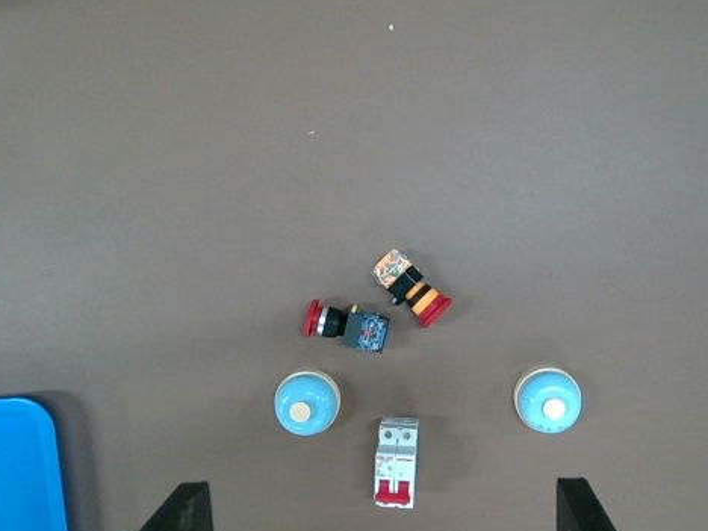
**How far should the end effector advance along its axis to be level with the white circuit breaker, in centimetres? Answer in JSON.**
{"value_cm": 37.2}

